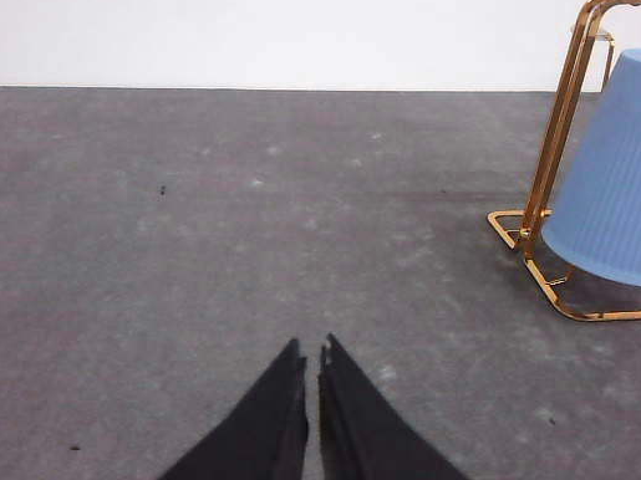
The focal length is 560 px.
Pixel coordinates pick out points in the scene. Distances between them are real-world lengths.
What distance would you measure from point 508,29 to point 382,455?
2.340 ft

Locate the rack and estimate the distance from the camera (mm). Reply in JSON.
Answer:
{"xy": [558, 134], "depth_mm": 351}

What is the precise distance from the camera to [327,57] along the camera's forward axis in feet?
2.29

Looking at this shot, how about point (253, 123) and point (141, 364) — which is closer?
point (141, 364)

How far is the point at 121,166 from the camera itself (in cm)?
50.2

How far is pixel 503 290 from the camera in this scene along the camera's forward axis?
1.203 ft

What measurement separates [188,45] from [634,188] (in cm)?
54.4

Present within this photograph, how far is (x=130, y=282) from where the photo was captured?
0.35 m

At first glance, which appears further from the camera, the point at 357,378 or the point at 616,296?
the point at 616,296

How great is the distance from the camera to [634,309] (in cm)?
35.6

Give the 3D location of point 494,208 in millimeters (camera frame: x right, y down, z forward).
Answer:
(142, -26, 463)

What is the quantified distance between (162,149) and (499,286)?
33.6cm

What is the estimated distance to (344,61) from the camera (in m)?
0.70

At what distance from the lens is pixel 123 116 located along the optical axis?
60.9 centimetres

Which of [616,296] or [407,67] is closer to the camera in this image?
[616,296]

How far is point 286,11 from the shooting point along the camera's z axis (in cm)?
66.5

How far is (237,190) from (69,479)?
0.896 ft

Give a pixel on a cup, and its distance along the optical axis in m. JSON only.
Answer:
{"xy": [629, 172], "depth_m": 0.287}

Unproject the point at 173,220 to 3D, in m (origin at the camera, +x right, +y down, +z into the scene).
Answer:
(-0.110, -0.015, 0.422)
